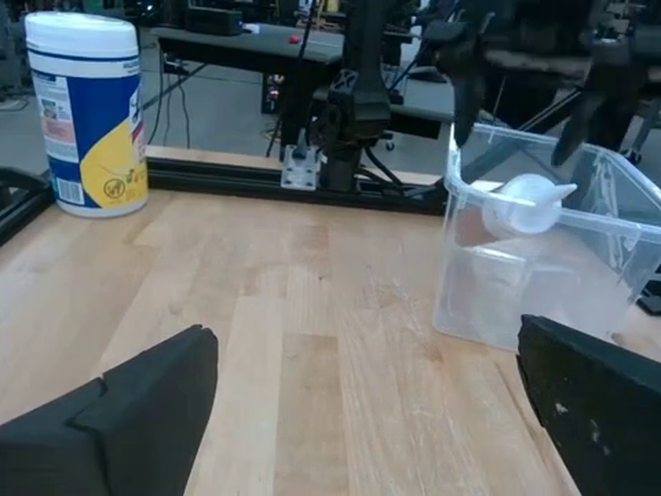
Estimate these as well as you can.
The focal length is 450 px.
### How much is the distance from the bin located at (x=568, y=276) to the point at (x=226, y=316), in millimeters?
Approximately 293 mm.

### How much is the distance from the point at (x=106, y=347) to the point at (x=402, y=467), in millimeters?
Approximately 242 mm.

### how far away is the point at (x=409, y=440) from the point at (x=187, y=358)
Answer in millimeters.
Approximately 268 mm.

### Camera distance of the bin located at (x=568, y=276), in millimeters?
Approximately 364 mm.

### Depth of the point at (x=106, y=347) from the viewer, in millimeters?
Approximately 350 mm.

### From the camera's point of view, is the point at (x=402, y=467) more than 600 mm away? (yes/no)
No.

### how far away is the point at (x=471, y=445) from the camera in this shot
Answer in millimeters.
Approximately 315 mm.

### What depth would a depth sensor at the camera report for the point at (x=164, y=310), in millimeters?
Approximately 398 mm.

